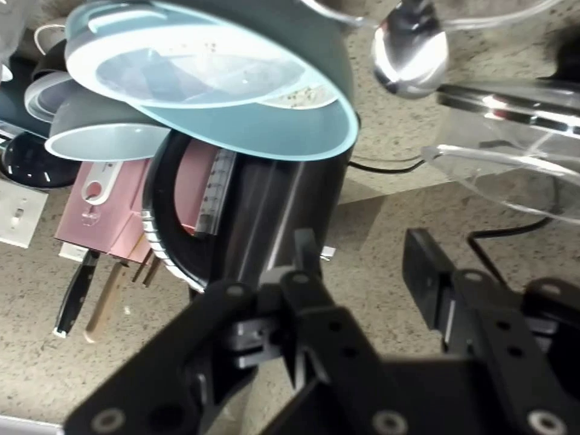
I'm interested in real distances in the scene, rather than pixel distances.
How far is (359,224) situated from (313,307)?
0.71 m

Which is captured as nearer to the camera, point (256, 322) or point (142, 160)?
point (256, 322)

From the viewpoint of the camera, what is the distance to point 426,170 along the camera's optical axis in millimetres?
615

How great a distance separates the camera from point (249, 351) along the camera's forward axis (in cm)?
11.8

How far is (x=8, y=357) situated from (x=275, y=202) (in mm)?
701

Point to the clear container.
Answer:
(522,159)

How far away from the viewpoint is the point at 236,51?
391 millimetres

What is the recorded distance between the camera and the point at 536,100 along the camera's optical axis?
0.25 m

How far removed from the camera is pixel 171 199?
0.42 m

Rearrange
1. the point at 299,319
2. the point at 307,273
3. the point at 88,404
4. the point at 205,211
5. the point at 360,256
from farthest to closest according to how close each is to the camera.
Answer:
the point at 360,256
the point at 205,211
the point at 307,273
the point at 299,319
the point at 88,404

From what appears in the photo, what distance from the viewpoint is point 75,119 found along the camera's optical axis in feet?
1.43

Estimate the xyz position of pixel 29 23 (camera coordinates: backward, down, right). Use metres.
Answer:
(-0.511, -0.226, -0.302)

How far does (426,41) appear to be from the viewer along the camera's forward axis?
25.4cm

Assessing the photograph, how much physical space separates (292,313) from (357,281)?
26.11 inches

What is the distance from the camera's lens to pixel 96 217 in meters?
0.57

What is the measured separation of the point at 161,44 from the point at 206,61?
15.0cm

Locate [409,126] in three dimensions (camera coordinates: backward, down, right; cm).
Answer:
(-49.9, -10.2, 13.4)

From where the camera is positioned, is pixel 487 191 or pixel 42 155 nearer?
pixel 487 191
